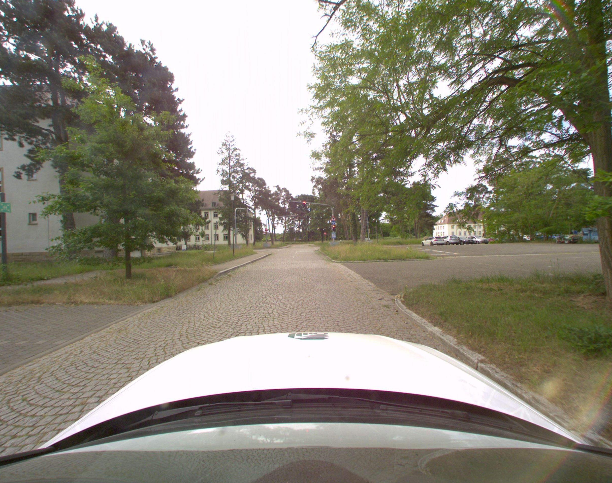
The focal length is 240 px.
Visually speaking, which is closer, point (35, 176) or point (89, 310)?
point (89, 310)

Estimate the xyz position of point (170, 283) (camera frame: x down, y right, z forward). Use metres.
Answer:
(1.38, -4.47, 8.02)

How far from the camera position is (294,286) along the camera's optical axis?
7.90m

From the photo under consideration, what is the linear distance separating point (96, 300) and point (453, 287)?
9.56 m

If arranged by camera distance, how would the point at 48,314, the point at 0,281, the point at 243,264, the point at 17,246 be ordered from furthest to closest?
the point at 17,246 > the point at 243,264 > the point at 0,281 > the point at 48,314

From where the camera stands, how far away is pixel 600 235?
429 centimetres

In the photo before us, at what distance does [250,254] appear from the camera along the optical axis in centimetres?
2575

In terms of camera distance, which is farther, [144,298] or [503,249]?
[503,249]

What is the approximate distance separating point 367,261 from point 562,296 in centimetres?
1131

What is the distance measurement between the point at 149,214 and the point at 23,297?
3.85m

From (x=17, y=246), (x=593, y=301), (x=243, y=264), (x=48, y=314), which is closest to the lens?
(x=593, y=301)

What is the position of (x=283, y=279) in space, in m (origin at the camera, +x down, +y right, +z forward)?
(1.43, -0.88, 9.40)

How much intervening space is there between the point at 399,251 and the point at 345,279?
981 centimetres

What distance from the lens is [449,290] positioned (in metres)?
5.76

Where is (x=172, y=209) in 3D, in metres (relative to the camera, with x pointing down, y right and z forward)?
(-1.12, -4.75, 8.63)

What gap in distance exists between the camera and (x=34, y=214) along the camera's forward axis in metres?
19.3

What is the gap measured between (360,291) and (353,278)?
8.12 feet

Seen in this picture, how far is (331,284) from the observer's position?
27.3 feet

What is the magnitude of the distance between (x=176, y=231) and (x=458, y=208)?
971 cm

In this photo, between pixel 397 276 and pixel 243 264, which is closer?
pixel 397 276

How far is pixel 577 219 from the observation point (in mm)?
2361

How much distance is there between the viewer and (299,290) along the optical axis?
7.33m

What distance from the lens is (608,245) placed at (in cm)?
427
